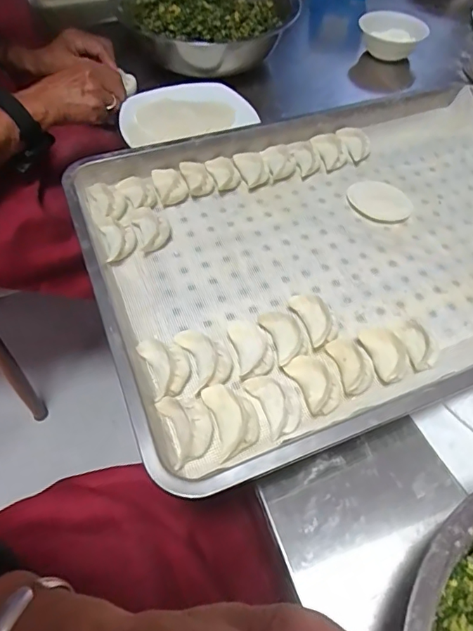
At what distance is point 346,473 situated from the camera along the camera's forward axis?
15.45 inches

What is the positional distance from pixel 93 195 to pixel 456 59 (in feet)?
2.26

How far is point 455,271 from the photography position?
0.52m

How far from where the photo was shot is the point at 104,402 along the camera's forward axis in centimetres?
113.7

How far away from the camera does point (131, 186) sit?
0.56m

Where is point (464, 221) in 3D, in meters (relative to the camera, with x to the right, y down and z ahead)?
(0.273, -0.113, 0.561)

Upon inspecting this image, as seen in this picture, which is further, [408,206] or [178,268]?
[408,206]

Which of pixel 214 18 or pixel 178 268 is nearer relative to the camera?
pixel 178 268

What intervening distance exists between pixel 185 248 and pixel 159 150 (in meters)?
0.14

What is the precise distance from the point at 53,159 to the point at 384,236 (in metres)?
0.49

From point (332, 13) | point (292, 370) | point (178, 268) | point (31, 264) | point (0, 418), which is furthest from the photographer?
point (0, 418)

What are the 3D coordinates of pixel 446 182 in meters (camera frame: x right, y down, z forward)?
(0.274, -0.173, 0.609)

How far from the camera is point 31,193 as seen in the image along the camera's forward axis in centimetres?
64.9

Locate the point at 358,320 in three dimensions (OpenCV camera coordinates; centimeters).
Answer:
(12.3, 0.5, 47.7)

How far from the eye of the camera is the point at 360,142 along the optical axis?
614mm

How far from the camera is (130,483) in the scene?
477 mm

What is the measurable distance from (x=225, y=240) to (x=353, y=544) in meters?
0.32

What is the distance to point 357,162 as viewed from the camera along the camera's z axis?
617 mm

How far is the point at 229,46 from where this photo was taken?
2.242 ft

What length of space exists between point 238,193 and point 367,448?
33.2 cm

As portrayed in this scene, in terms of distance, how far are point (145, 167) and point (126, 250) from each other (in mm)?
119

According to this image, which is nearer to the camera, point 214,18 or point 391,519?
point 391,519

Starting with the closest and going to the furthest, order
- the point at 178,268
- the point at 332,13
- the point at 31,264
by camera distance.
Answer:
the point at 178,268 < the point at 31,264 < the point at 332,13
